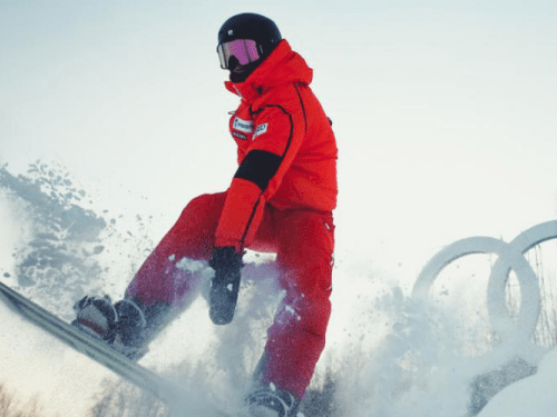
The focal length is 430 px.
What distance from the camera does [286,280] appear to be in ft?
7.26

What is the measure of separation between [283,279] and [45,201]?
1.53 metres

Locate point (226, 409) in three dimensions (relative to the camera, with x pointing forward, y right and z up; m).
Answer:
(2.04, -0.23, -0.93)

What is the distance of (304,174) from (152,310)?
1.02 m

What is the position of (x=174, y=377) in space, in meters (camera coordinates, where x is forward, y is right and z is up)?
(2.21, -0.49, -0.83)

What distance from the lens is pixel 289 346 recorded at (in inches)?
79.8

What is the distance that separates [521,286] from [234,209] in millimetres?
9920

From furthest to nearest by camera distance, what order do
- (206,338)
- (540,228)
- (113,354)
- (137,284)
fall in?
(540,228) → (206,338) → (137,284) → (113,354)

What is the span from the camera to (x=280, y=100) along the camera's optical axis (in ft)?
7.32

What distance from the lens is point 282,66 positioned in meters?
2.34

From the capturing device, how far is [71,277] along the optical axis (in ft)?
8.73

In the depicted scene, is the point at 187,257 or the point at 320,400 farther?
the point at 320,400

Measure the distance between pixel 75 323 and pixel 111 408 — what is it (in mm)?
1229

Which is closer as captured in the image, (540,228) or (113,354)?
(113,354)

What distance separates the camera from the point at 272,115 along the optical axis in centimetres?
215

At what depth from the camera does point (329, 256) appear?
228cm

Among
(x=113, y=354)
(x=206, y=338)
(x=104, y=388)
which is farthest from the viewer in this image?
(x=104, y=388)

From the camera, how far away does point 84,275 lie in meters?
2.67

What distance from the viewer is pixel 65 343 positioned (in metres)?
2.12

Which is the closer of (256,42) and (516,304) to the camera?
(256,42)

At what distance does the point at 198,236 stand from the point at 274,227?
41 centimetres

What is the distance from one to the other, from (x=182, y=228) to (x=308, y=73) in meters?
1.09

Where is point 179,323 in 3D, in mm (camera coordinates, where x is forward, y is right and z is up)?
(2328, -490, -592)
